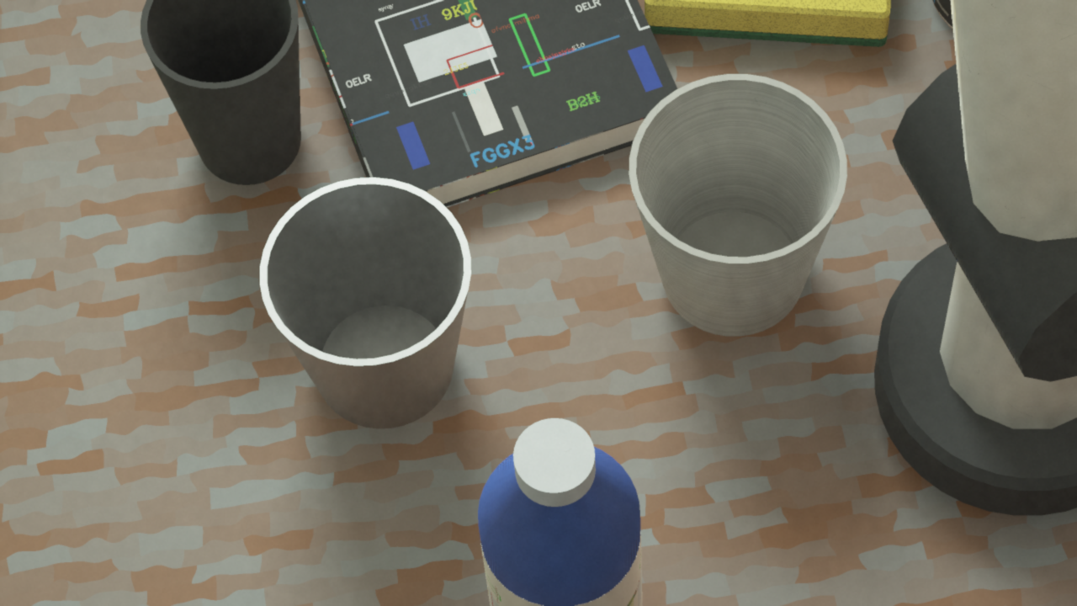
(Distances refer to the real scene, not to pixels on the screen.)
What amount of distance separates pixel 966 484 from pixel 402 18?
34.2cm

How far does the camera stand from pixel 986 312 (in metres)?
1.154

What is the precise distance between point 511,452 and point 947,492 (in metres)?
0.190

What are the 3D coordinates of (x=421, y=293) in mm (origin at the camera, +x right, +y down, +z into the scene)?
(-52, -4, 1279)

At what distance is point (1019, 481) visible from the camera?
3.983ft

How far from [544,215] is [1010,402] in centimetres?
23.9

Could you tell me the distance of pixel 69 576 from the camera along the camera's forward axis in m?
1.248

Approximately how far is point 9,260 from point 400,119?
19.0 centimetres

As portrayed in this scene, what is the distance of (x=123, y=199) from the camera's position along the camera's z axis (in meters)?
1.331

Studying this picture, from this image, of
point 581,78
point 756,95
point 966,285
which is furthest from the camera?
point 581,78

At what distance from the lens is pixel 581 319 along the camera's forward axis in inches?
50.95

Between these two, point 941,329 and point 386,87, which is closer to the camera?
point 941,329

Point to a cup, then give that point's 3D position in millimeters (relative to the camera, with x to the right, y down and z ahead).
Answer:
[370, 296], at (-75, -3, 1290)

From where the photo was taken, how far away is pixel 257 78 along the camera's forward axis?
123.9 cm

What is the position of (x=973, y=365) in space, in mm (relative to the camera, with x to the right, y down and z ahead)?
(180, 26, 1199)

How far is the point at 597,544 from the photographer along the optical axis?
109.2 centimetres

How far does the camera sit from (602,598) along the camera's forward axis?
112.1 centimetres

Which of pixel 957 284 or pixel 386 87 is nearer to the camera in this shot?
pixel 957 284
